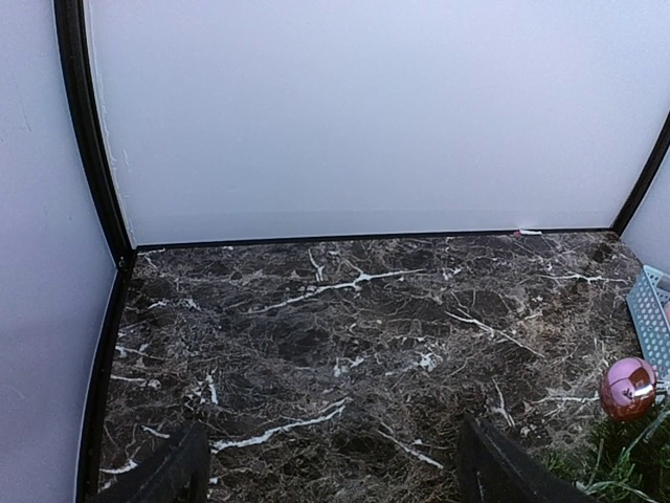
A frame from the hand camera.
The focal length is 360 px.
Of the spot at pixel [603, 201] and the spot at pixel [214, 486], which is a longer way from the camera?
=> Between the spot at pixel [214, 486] and the spot at pixel [603, 201], the one that lies farther from the camera is the spot at pixel [603, 201].
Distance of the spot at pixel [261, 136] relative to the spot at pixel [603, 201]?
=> distance from the spot at pixel [603, 201] to the spot at pixel [261, 136] is roughly 83.2 cm
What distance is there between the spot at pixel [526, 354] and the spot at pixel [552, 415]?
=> distance from the spot at pixel [526, 354] to the spot at pixel [552, 415] is roughly 10.0 cm
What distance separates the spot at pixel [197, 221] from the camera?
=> The spot at pixel [197, 221] appears at a camera distance of 56.1 cm.
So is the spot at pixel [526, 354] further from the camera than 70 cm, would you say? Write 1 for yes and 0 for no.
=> 0
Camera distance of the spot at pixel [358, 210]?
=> In this image, the depth of the spot at pixel [358, 210] is roughly 60.7 cm.
